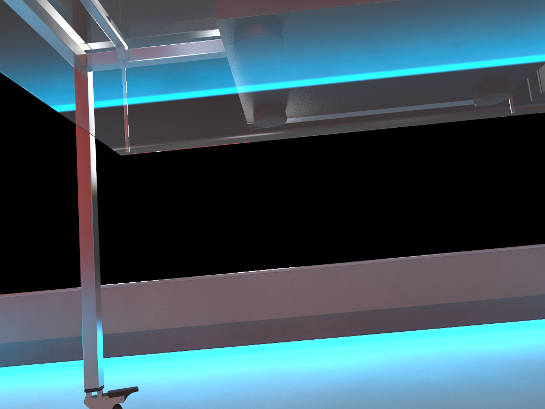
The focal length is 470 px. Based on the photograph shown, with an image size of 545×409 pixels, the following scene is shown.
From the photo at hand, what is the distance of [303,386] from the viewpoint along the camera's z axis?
0.99m

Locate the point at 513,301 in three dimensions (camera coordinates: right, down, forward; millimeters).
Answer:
(842, 337, 1646)

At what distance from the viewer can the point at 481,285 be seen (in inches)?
57.7

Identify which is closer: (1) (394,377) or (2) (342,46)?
(2) (342,46)

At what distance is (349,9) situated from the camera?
0.45 metres

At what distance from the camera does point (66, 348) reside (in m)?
1.69

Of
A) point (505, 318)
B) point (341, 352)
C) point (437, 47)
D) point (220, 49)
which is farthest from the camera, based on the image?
point (505, 318)

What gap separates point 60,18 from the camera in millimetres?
416

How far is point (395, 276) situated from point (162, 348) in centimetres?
85

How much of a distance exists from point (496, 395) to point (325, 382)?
0.34m

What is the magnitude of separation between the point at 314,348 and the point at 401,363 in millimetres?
384

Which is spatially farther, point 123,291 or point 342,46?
point 123,291

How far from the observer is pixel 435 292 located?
1.47 m

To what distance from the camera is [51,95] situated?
22.6 inches

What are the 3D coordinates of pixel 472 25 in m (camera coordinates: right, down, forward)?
(0.21, -0.19, 0.50)

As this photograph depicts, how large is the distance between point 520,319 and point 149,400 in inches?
50.8

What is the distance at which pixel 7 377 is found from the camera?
1.45 metres

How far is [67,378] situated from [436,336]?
1103mm

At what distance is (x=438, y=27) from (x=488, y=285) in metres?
1.17

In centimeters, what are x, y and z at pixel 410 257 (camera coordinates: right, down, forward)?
(43, 17, 148)

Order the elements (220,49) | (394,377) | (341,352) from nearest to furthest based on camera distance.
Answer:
(220,49) < (394,377) < (341,352)

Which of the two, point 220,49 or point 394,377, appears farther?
point 394,377

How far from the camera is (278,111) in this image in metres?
0.71
